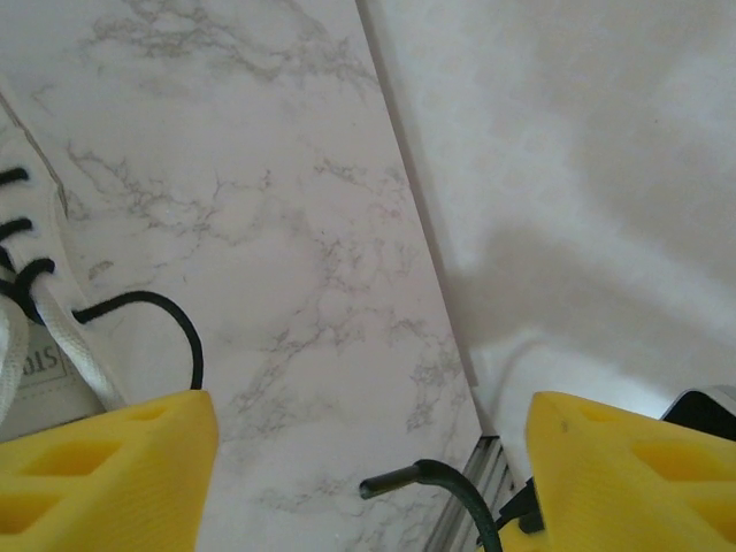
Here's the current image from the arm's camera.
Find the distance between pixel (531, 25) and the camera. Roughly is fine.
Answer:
0.52 meters
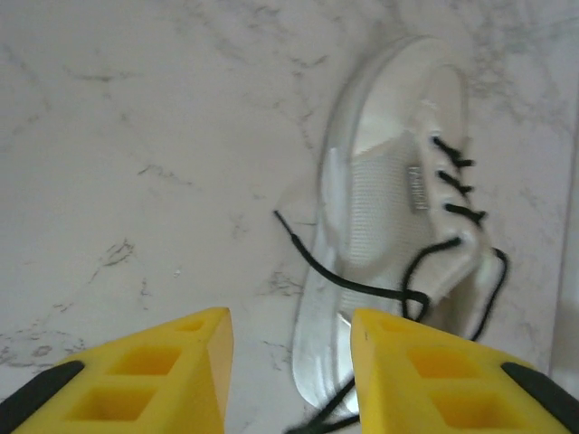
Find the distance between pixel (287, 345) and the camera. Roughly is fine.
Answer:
0.21 meters
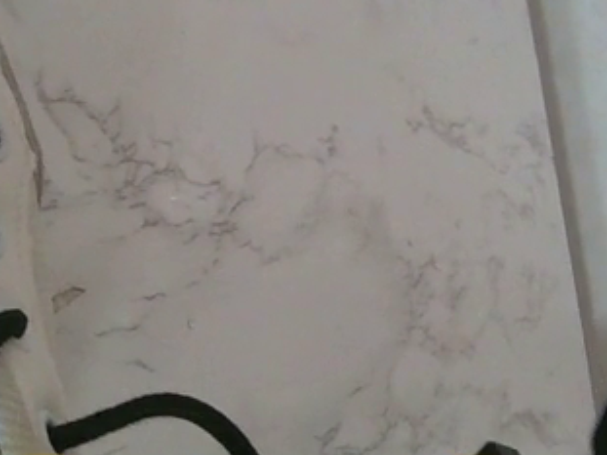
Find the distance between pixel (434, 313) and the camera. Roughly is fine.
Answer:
0.37 meters
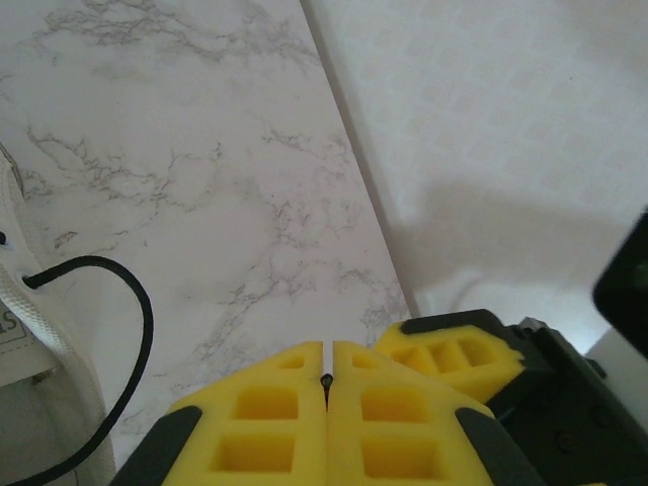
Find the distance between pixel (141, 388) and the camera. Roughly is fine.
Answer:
0.23 meters
